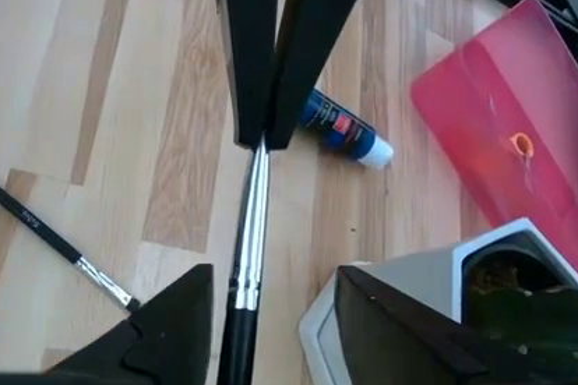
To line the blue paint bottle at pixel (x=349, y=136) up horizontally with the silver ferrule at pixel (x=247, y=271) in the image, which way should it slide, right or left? left
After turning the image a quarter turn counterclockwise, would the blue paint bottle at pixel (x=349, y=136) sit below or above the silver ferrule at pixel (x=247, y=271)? above
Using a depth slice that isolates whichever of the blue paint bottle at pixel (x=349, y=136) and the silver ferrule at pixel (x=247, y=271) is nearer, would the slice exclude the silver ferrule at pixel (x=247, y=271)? no
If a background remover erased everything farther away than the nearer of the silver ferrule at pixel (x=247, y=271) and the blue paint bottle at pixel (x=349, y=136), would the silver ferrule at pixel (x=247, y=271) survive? yes
